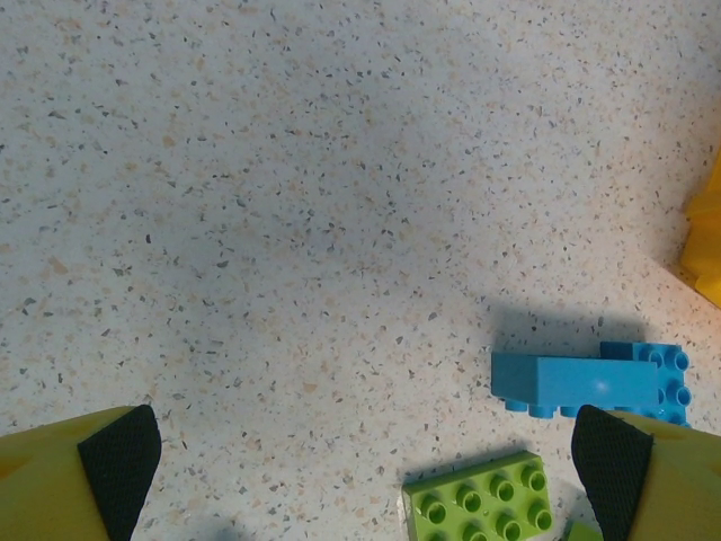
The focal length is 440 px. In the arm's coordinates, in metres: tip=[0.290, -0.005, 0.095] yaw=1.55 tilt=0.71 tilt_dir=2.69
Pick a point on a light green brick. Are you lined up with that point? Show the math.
Light green brick: pixel (478, 502)
Where the gripper would land if it went straight down: (295, 389)
Gap right in the image ≈ 0.072 m
Gap up in the image ≈ -0.046 m
Image right, in the arm's axes = (cos(yaw), sin(yaw)) = (cos(1.55), sin(1.55)) = (0.021, 1.000)
Image up, in the arm's axes = (-sin(yaw), cos(yaw)) = (-1.000, 0.021)
Move = gap right * image right + gap up * image up = 0.072 * (0.021, 1.000) + (-0.046) * (-1.000, 0.021) = (0.048, 0.071) m
New position = tip + move = (0.290, -0.005) + (0.048, 0.071) = (0.338, 0.066) m
Length of the move = sqrt(0.048^2 + 0.071^2) = 0.086 m
Lined up (within 0.02 m)? 0.086 >= 0.02, so no
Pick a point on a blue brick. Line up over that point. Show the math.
Blue brick: pixel (575, 383)
Where the gripper would land if it went straight down: (295, 389)
Gap right in the image ≈ 0.106 m
Gap up in the image ≈ 0.002 m
Image right, in the arm's axes = (cos(yaw), sin(yaw)) = (cos(1.55), sin(1.55)) = (0.021, 1.000)
Image up, in the arm's axes = (-sin(yaw), cos(yaw)) = (-1.000, 0.021)
Move = gap right * image right + gap up * image up = 0.106 * (0.021, 1.000) + 0.002 * (-1.000, 0.021) = (0.000, 0.106) m
New position = tip + move = (0.290, -0.005) + (0.000, 0.106) = (0.290, 0.101) m
Length of the move = sqrt(0.000^2 + 0.106^2) = 0.106 m
Already lined up (within 0.02 m)? 0.106 >= 0.02, so no
